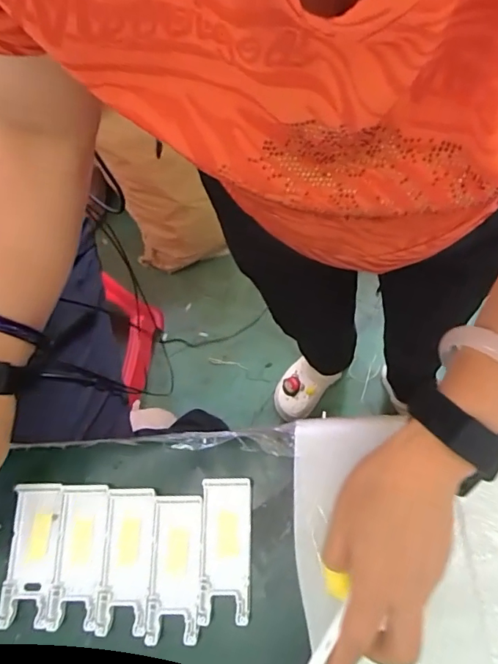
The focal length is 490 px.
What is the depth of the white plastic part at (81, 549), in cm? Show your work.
Endpoints: (74, 485), (54, 631)
Physical size ≈ 11.9 cm
Apparent size = sqrt((74 - 54)^2 + (631 - 485)^2) = 147 px
Distance = focal length * physical size / apparent size = 490 * 11.9 / 147 = 39.7 cm
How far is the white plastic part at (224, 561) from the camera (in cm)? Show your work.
Endpoints: (241, 478), (237, 626)
Physical size ≈ 11.8 cm
Apparent size = sqrt((241 - 237)^2 + (626 - 478)^2) = 148 px
Distance = focal length * physical size / apparent size = 490 * 11.8 / 148 = 39.1 cm
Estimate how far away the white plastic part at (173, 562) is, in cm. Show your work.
Endpoints: (192, 496), (186, 645)
Physical size ≈ 11.9 cm
Apparent size = sqrt((192 - 186)^2 + (645 - 496)^2) = 149 px
Distance = focal length * physical size / apparent size = 490 * 11.9 / 149 = 39.1 cm
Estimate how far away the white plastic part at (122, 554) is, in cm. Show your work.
Endpoints: (149, 488), (134, 636)
Physical size ≈ 11.9 cm
Apparent size = sqrt((149 - 134)^2 + (636 - 488)^2) = 149 px
Distance = focal length * physical size / apparent size = 490 * 11.9 / 149 = 39.1 cm
